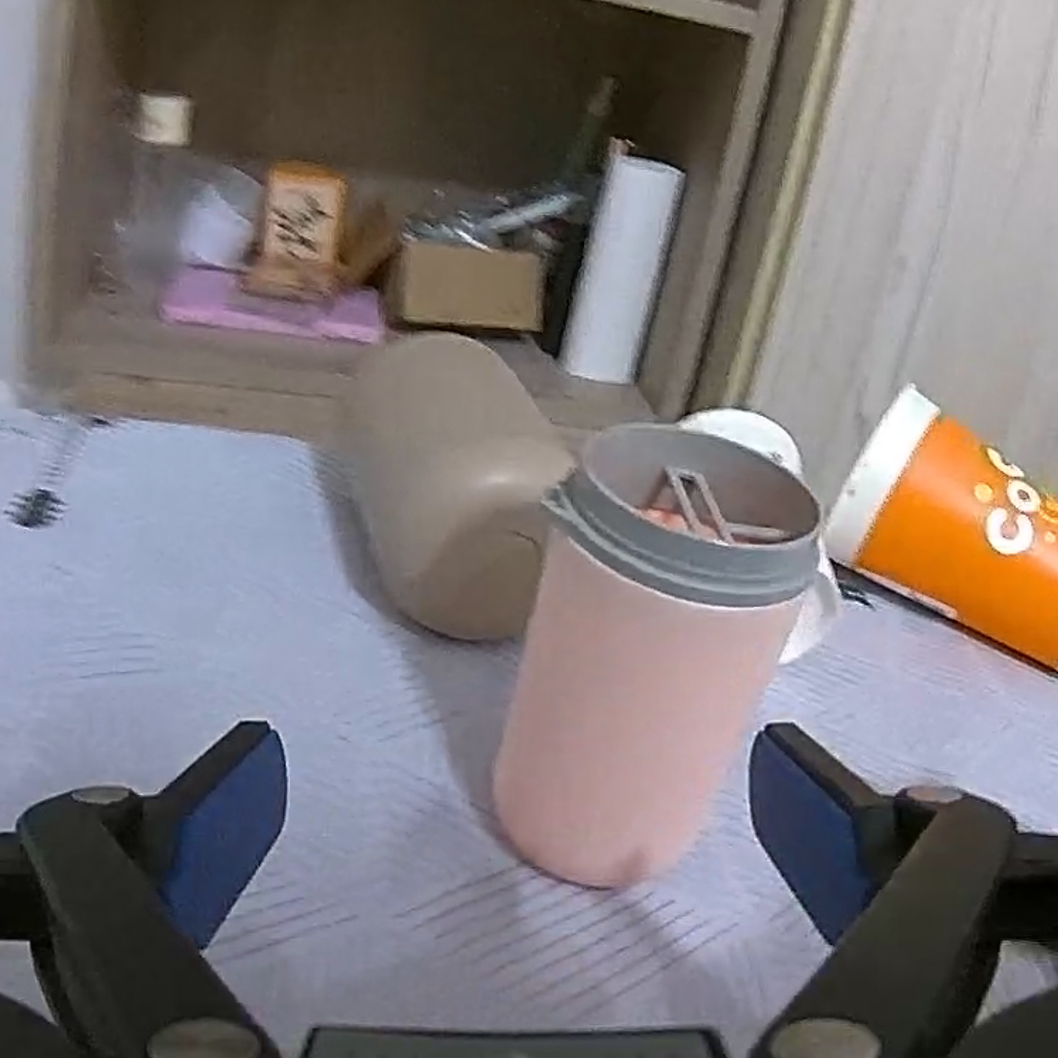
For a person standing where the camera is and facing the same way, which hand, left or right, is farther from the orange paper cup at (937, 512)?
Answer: Left.
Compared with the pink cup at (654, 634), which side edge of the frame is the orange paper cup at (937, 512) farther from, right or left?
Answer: Left.
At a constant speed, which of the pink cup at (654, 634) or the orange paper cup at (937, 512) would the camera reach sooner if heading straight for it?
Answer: The pink cup.
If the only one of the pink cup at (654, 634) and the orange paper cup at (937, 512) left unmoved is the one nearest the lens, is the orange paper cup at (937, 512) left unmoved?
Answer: No.
